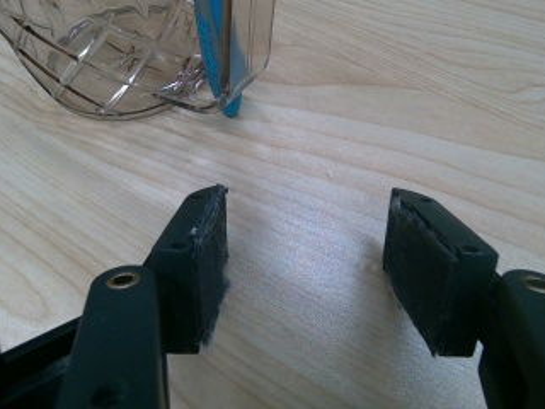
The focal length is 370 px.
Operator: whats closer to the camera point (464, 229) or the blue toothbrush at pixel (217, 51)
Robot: Point (464, 229)
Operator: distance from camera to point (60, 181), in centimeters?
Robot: 12.2 cm
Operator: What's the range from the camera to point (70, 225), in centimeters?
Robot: 11.4 cm
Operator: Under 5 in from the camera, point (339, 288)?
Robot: Yep
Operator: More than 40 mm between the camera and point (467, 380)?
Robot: Yep
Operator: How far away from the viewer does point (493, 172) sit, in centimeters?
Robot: 12.4 cm
